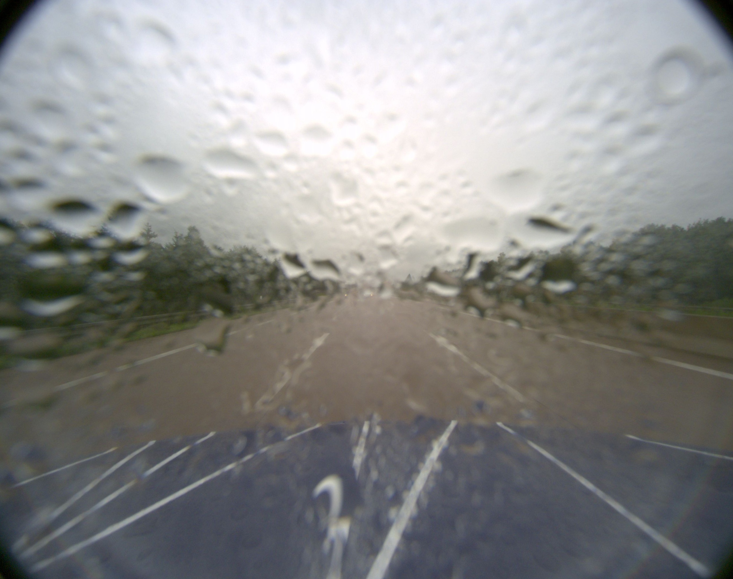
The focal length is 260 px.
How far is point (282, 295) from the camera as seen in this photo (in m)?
62.8

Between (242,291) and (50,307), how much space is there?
2413 cm

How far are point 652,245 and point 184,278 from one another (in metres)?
81.9

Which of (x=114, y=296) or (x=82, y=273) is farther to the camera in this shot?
(x=114, y=296)

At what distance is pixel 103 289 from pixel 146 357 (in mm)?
24495

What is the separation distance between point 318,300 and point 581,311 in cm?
3723

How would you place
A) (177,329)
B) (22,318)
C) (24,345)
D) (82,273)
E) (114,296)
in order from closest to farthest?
(24,345) → (177,329) → (22,318) → (82,273) → (114,296)

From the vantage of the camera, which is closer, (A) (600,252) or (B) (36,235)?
(B) (36,235)

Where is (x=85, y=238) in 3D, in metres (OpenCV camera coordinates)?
(-39.81, -7.57, 36.29)

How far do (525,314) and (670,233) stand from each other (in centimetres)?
6398

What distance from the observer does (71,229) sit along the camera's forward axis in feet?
122

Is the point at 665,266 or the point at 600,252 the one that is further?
the point at 600,252

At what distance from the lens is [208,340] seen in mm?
9435

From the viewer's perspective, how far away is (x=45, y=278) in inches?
781

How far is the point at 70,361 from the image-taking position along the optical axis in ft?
23.0

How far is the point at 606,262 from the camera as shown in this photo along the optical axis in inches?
2458

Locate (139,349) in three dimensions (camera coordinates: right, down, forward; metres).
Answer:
(-7.29, 1.83, 8.23)

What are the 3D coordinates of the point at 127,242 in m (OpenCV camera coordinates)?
(-25.38, -5.31, 27.15)

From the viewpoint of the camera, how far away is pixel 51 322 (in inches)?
785

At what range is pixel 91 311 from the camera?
21706 mm

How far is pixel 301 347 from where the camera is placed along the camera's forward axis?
776cm

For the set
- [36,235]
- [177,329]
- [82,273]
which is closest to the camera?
[177,329]

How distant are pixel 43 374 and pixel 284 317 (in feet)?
35.7
